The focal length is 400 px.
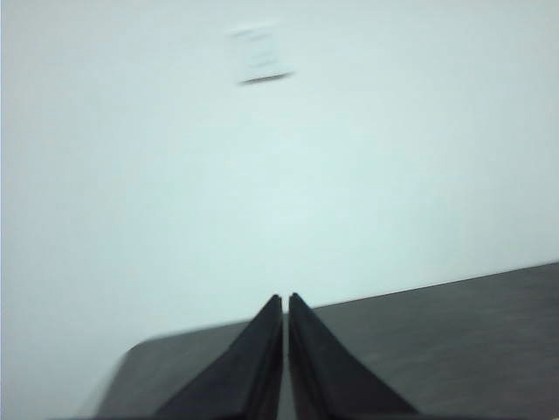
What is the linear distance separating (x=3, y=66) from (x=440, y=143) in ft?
2.553

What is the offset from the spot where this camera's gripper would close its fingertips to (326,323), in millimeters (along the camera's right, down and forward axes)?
(75, 183, 625)

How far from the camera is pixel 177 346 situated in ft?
2.457

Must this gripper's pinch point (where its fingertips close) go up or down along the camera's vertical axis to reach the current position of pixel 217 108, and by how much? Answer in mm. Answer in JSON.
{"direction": "up", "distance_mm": 211}

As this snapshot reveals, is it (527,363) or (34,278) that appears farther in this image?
(34,278)

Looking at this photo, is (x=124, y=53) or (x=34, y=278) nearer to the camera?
(x=124, y=53)

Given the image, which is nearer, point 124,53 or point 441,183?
point 124,53

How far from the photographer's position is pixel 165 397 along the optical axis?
61.5 centimetres

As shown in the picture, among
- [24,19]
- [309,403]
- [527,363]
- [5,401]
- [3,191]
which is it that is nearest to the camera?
[309,403]

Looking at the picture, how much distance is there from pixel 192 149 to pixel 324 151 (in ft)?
0.791

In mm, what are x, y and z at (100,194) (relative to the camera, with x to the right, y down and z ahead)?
(-328, -28, 706)

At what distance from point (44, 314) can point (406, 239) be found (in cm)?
70.0

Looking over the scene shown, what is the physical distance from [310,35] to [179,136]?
292mm

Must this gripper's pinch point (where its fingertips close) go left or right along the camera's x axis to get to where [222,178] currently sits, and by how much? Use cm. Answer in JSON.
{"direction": "left", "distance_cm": 11.8}

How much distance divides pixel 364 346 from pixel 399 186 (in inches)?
12.11

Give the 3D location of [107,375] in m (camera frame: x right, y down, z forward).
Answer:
(-0.344, 0.319, 0.769)

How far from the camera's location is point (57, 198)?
2.291ft

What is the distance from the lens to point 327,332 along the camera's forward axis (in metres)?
0.097

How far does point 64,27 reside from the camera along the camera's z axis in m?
0.654

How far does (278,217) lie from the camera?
752 millimetres

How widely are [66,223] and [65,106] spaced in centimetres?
20.3

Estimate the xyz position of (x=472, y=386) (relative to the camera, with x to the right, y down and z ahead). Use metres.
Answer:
(0.252, 0.238, 0.539)

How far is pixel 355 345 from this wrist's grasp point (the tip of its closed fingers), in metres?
0.588

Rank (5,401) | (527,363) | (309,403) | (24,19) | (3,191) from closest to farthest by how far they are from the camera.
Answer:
(309,403)
(527,363)
(24,19)
(3,191)
(5,401)

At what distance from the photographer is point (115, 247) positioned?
726mm

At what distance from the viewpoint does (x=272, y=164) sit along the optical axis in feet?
2.406

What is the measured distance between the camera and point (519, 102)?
0.773 meters
